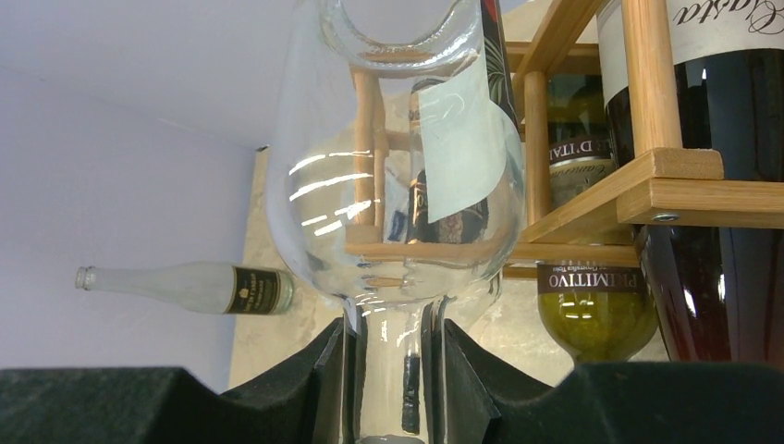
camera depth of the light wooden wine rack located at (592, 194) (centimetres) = 14.7
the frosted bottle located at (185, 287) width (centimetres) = 6.8
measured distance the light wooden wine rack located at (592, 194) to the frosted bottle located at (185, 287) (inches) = 23.6
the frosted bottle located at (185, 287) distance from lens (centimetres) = 59.3
